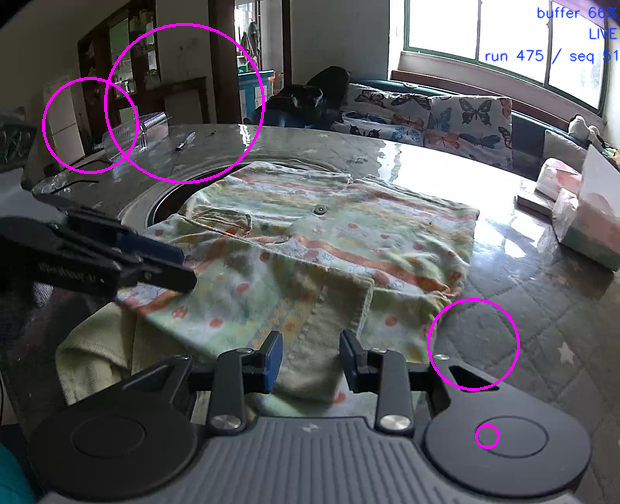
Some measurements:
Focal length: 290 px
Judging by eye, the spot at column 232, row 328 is 179 millimetres from the camera.
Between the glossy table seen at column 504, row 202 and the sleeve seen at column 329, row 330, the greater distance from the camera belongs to the glossy table.
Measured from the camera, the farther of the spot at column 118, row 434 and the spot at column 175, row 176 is the spot at column 175, row 176.
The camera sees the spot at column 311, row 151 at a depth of 470 millimetres.
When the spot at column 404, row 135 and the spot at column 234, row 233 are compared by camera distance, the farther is the spot at column 404, row 135.
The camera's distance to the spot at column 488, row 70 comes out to 1648 millimetres.
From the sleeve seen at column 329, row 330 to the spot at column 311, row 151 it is 378 millimetres.
